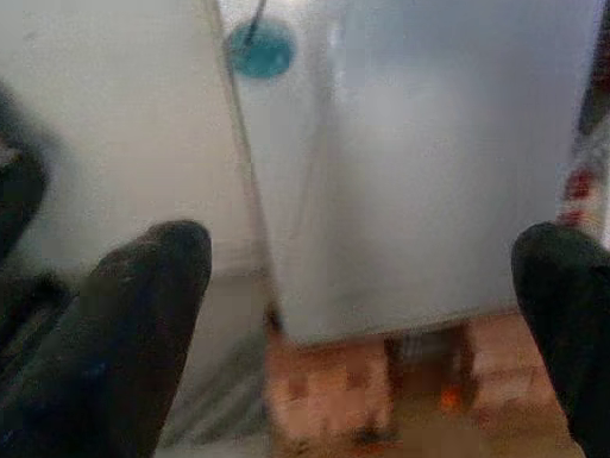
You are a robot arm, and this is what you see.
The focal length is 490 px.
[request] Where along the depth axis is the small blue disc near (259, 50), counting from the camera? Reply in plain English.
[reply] Roughly 504mm from the viewpoint.
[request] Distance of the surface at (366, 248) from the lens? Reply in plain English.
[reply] The camera is 694mm from the surface at (366, 248).
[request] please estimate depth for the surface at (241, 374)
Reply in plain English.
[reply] It's roughly 1021mm from the lens.
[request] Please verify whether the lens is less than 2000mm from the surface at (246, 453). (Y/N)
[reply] Y
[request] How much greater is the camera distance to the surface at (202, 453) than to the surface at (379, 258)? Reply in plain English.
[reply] The surface at (202, 453) sits 189mm further back.
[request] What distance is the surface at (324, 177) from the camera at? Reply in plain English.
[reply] Close to 607mm.
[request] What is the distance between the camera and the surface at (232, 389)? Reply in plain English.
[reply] Estimated at 996mm.
